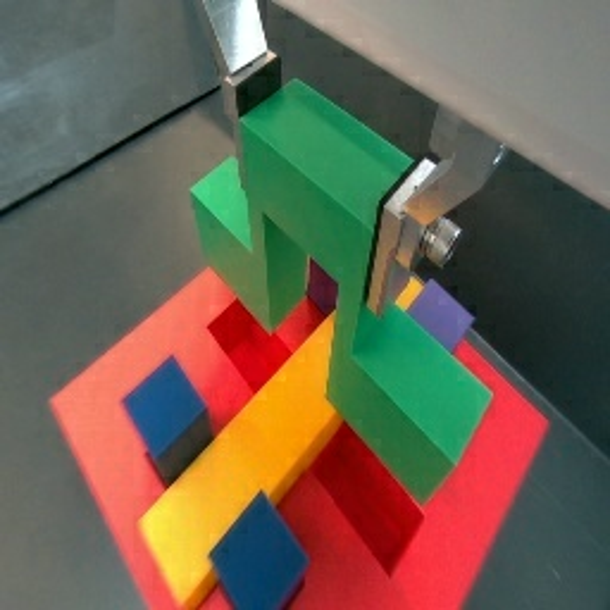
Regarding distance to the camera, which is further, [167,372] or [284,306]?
[284,306]

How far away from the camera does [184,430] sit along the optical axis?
17.5 cm

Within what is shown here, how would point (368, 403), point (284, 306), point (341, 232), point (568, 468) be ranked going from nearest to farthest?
point (341, 232), point (368, 403), point (284, 306), point (568, 468)

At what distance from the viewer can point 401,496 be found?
0.739 feet

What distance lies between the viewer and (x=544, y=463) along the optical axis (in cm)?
28.8

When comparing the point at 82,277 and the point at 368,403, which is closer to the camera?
the point at 368,403

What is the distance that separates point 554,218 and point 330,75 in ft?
0.71

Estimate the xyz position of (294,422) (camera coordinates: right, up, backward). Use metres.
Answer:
(-0.002, -0.049, -0.205)

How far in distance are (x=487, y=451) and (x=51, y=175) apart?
17.44 inches

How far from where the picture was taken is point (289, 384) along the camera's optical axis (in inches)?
8.48

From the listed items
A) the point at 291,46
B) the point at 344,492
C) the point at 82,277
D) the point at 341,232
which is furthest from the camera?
the point at 291,46

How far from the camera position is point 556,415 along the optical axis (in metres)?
0.31

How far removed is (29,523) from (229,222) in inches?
8.38

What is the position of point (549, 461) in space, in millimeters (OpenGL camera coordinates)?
(197, -92, -289)

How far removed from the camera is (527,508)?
27.2 centimetres

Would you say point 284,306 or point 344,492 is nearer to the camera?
point 284,306

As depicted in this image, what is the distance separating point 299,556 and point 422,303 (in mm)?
122

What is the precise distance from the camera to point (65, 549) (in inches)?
9.60

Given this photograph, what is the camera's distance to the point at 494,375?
257 millimetres

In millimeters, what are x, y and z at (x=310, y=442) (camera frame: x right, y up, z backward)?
(7, -56, -201)

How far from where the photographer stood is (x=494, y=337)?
327mm

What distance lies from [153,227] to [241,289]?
7.95 inches

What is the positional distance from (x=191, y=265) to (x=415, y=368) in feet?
0.83
